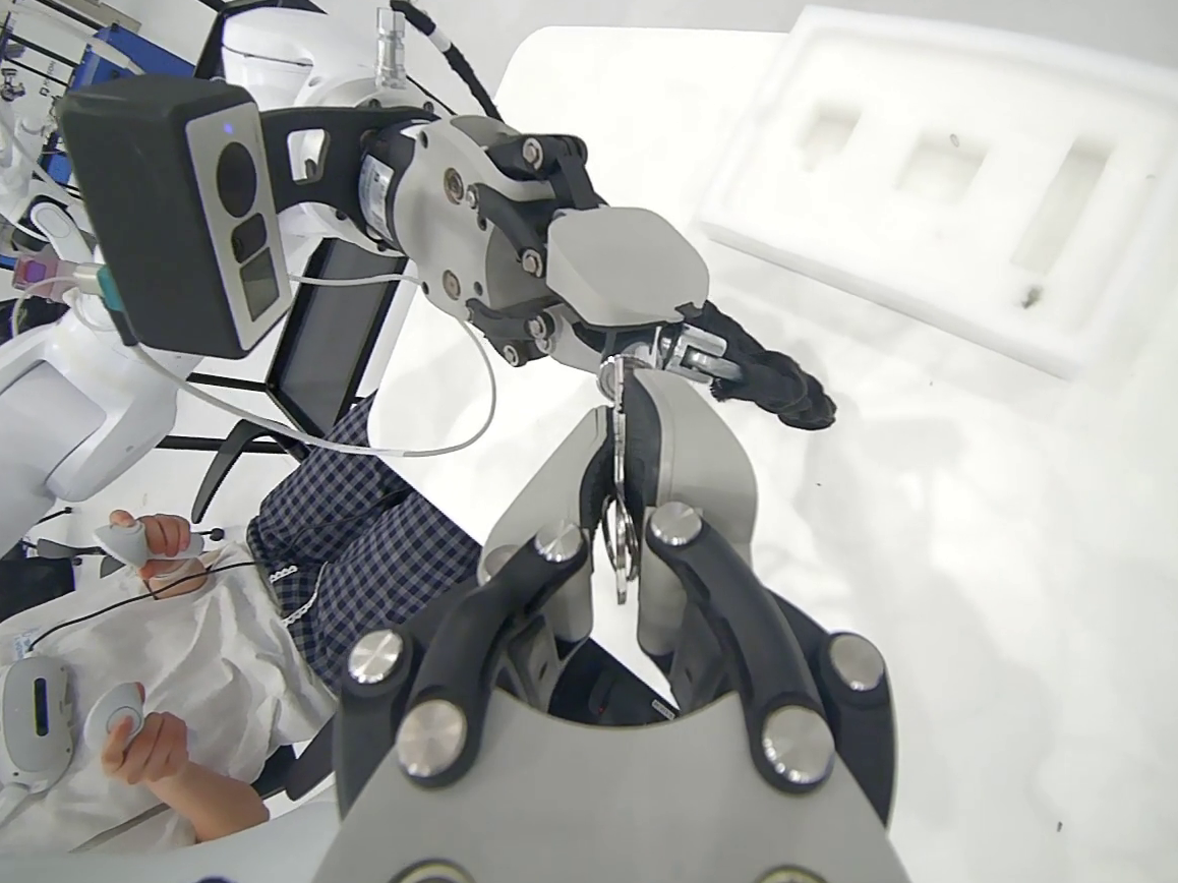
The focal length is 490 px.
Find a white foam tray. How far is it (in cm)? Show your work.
Location: (975, 193)
Opposite edges: (905, 314), (1003, 34)
Apparent span = √((1003 − 905)² + (314 − 34)²) = 297 px
Physical span ≈ 21.4 cm
Distance = focal length × physical span / apparent span = 490 × 21.4 / 297 = 35.3 cm
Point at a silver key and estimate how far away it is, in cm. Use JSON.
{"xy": [617, 459], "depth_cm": 11.7}
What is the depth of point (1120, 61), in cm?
28.7
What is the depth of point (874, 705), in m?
0.06
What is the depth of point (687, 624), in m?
0.09
